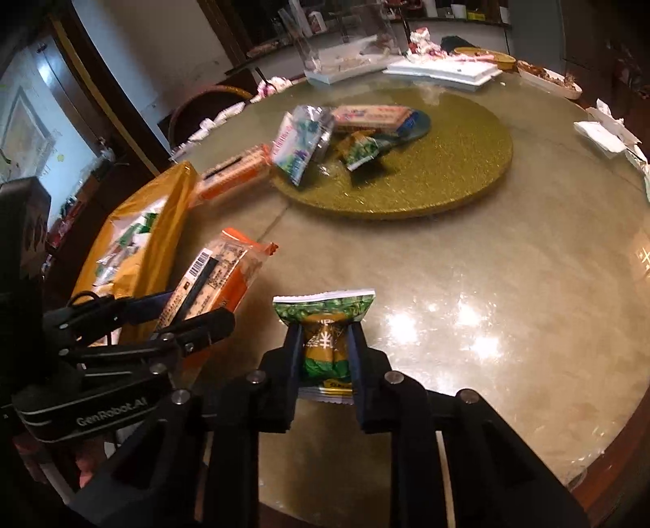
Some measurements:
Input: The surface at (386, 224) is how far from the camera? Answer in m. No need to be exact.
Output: 0.22 metres.
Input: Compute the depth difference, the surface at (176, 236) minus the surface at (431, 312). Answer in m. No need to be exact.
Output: I'd say 0.09 metres.
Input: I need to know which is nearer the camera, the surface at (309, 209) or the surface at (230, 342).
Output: Going with the surface at (230, 342).
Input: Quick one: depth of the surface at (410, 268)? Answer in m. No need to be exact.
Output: Roughly 0.19 metres.
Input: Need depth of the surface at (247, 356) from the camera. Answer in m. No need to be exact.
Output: Depth: 0.19 metres.
